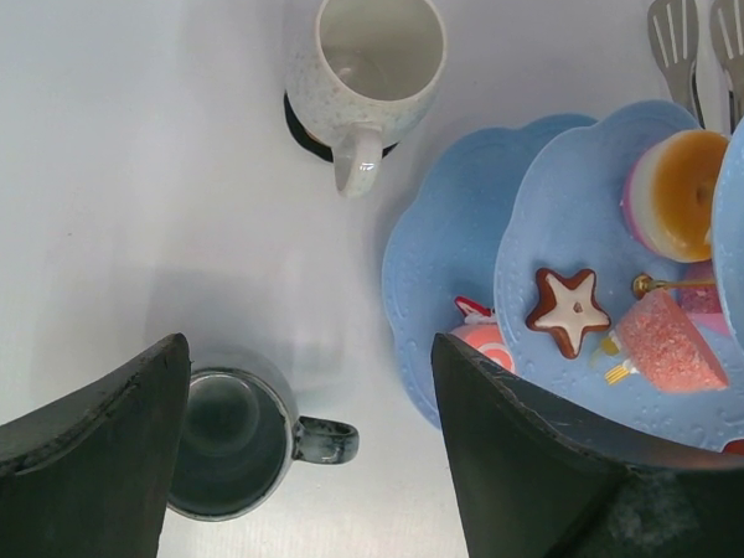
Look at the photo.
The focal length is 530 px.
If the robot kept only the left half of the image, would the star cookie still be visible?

No

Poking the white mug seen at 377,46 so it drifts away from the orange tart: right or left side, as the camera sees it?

Right

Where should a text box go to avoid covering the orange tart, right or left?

Left

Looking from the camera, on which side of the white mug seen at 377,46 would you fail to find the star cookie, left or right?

Left

